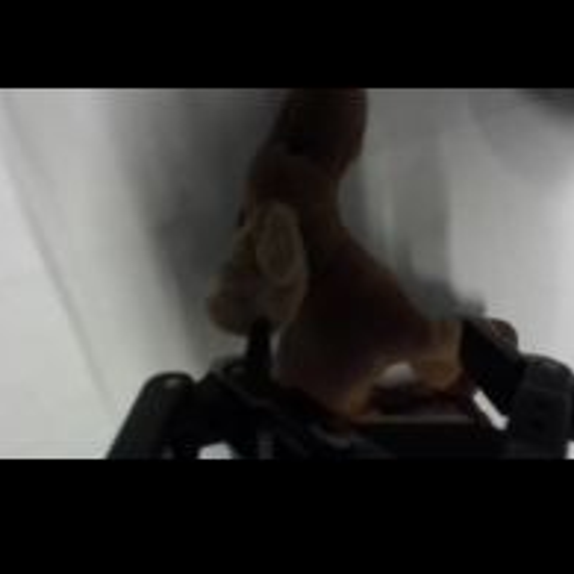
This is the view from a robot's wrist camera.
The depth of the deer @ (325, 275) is 142 mm.
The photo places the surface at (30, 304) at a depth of 197 mm.
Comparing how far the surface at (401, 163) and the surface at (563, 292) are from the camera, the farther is the surface at (563, 292).
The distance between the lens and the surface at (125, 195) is 182 mm.
